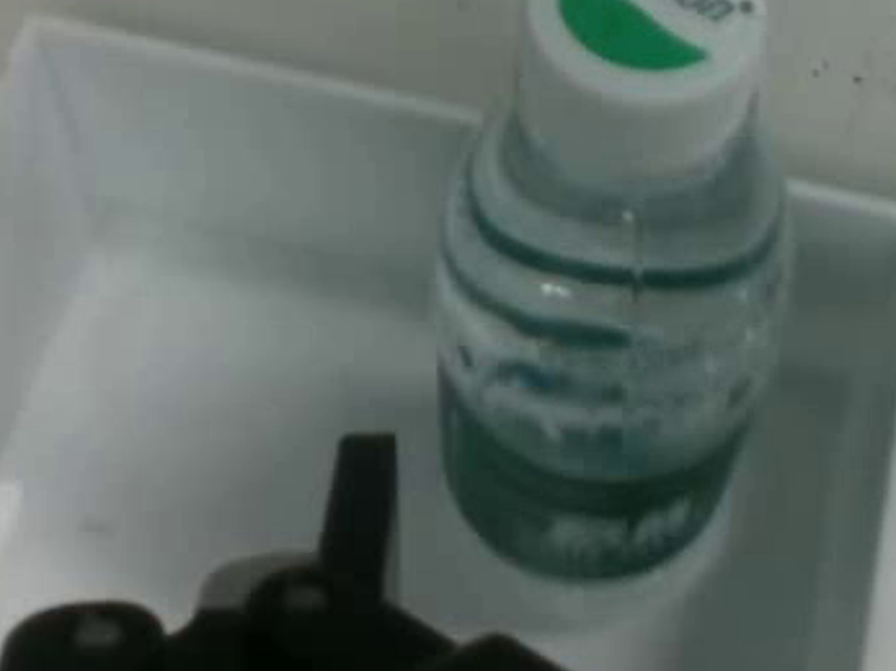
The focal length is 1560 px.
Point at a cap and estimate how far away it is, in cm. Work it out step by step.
Position in the image: (641, 60)
Edge pixels: (522, 47), (763, 47)
Apparent size = 763 − 522 = 241 px
Physical size ≈ 3.5 cm
Distance from the camera = focal length × physical size / apparent size = 1560 × 3.5 / 241 = 22.7 cm
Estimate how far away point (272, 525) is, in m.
0.357
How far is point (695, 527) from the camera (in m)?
0.310
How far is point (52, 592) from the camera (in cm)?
35.0
